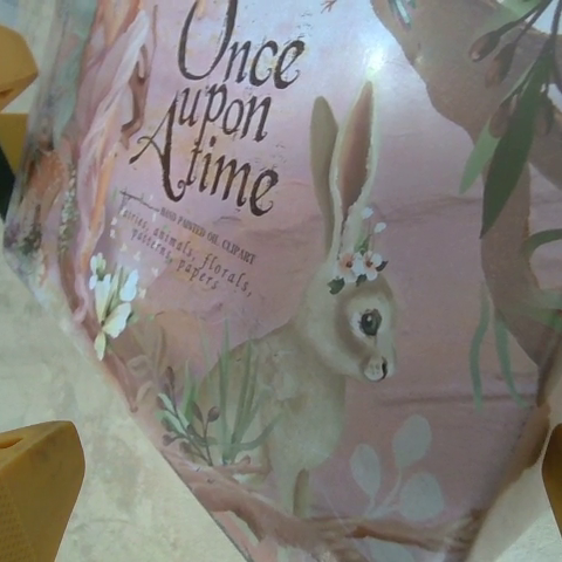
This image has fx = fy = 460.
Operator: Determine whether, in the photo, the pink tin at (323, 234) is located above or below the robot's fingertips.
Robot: above
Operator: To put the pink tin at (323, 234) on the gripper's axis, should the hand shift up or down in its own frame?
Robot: up
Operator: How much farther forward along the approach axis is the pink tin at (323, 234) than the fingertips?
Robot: 0.014 m
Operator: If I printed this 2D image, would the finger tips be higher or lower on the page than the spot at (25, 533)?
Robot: higher
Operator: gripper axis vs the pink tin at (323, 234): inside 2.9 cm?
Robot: nope
